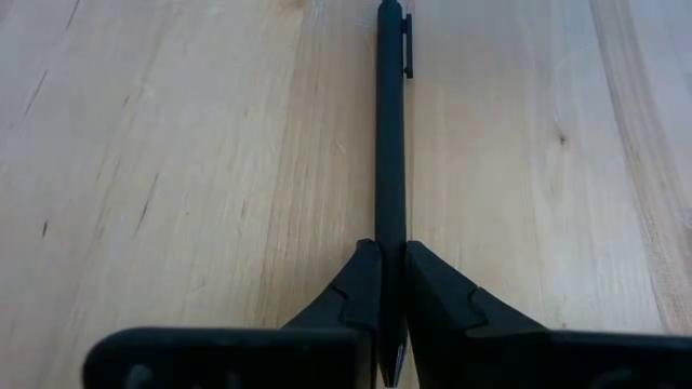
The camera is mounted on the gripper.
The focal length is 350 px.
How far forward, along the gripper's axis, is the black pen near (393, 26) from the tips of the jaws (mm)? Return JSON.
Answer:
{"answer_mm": 32}
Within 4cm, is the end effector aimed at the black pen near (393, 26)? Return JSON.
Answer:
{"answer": false}
